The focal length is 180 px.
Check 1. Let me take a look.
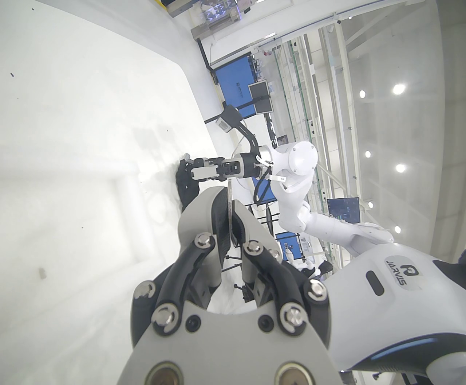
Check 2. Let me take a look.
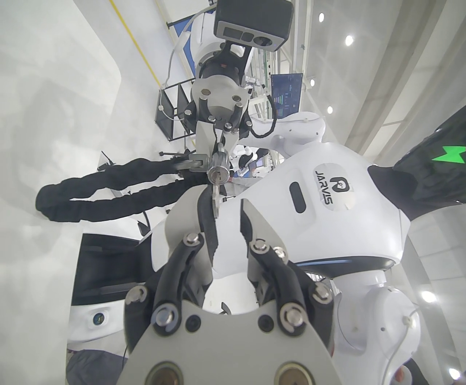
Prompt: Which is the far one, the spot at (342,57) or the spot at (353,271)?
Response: The spot at (342,57)

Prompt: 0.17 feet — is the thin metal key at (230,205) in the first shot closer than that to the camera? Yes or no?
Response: No

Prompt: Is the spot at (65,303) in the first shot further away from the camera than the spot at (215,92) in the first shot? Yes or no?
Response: No

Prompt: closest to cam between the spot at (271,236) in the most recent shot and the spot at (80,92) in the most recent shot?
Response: The spot at (271,236) in the most recent shot

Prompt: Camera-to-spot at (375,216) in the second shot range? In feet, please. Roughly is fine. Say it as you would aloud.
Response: One foot

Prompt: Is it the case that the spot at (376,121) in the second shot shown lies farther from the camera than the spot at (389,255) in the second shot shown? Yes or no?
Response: Yes

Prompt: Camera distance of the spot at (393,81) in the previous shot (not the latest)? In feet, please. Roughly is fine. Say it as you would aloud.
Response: Eleven feet

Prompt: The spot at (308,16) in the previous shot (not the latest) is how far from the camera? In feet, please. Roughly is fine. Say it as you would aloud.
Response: Ten feet

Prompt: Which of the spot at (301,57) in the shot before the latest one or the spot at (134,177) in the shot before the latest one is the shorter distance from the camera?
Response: The spot at (134,177) in the shot before the latest one

